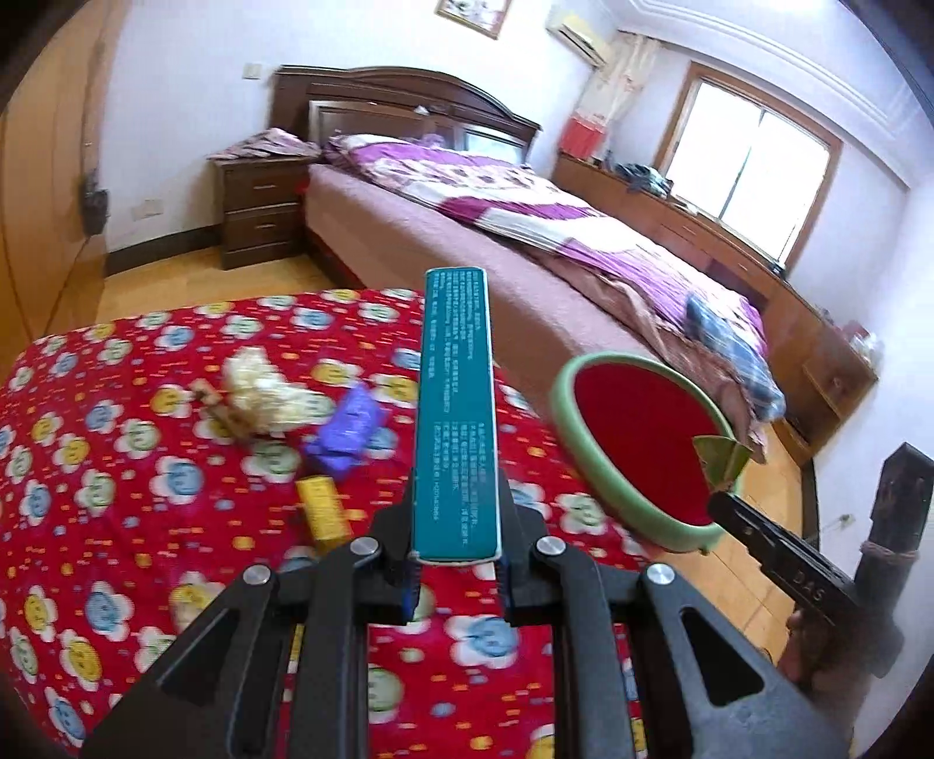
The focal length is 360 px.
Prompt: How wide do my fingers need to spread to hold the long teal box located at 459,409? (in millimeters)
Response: 19 mm

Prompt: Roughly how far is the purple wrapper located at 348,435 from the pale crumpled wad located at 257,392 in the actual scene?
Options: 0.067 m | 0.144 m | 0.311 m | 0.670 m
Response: 0.067 m

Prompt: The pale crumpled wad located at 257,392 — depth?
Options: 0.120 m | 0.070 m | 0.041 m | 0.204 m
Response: 0.204 m

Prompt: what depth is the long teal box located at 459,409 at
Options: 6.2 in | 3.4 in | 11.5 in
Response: 3.4 in

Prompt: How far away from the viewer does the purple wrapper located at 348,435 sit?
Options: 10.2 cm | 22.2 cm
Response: 22.2 cm

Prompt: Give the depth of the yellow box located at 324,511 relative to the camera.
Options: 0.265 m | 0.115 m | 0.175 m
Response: 0.175 m

